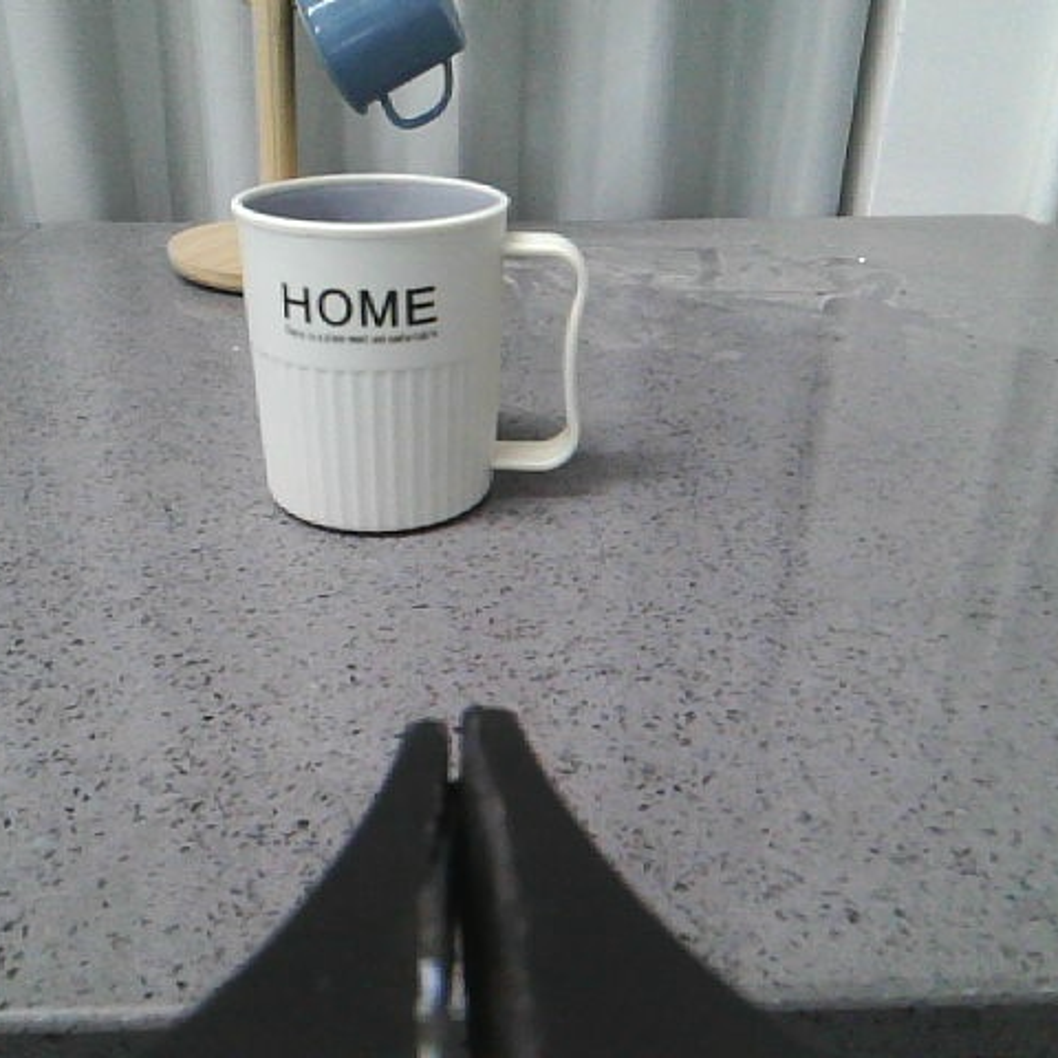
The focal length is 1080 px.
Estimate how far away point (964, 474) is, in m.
0.385
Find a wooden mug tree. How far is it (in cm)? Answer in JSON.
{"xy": [203, 252], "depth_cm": 61.6}
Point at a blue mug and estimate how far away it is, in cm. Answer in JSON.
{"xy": [380, 45], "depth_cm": 56.5}
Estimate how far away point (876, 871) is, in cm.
21.6
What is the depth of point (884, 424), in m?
0.426
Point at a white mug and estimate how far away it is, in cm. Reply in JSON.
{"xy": [373, 274], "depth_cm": 30.2}
